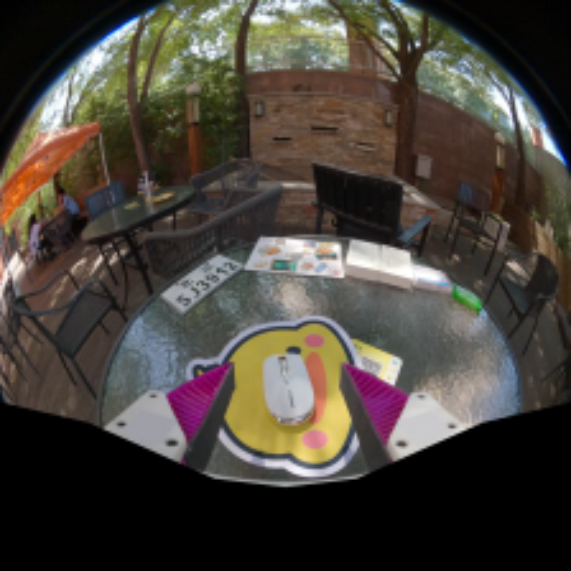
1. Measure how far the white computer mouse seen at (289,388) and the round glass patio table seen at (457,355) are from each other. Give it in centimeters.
29.5 centimetres.
